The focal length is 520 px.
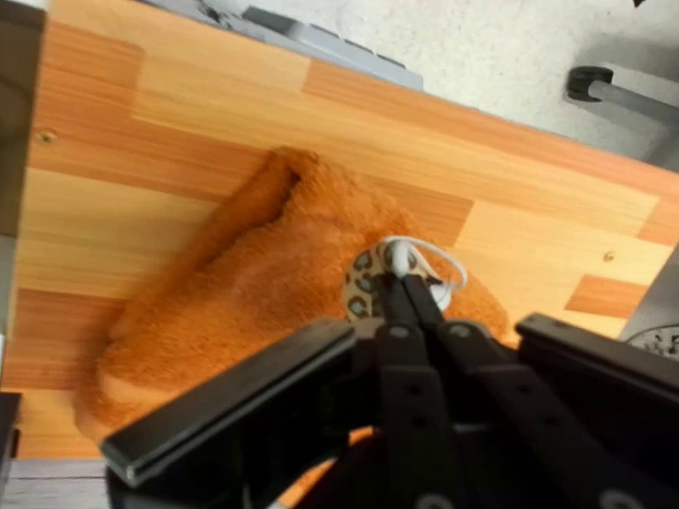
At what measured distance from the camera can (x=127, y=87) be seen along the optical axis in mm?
211

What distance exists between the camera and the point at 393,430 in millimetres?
85

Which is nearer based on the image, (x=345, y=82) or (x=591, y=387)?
(x=591, y=387)

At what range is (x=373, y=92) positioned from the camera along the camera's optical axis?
9.63 inches

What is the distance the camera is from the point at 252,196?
24.5cm

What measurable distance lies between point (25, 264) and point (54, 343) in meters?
0.047

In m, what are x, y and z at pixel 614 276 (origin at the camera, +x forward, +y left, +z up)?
(0.368, -0.190, -0.015)

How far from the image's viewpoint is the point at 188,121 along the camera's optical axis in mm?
225

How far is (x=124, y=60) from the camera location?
20.6cm

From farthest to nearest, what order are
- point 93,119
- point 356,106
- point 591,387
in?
point 356,106 > point 93,119 > point 591,387

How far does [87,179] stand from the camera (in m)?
0.223

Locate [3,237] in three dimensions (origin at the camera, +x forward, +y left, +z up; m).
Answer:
(0.298, 0.197, 0.010)

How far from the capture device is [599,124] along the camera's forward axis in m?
1.059

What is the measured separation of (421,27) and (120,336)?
2.498 feet

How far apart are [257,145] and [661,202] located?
0.272 metres

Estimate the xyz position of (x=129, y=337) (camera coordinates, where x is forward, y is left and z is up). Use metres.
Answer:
(0.245, 0.101, -0.040)

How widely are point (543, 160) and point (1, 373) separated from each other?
31.1cm

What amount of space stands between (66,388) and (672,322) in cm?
158.2

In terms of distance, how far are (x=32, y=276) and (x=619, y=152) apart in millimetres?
1160

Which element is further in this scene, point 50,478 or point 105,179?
point 50,478

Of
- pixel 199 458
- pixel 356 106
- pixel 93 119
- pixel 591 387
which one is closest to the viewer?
pixel 199 458

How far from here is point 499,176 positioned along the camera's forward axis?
29.2cm

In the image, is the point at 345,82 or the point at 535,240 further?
the point at 535,240
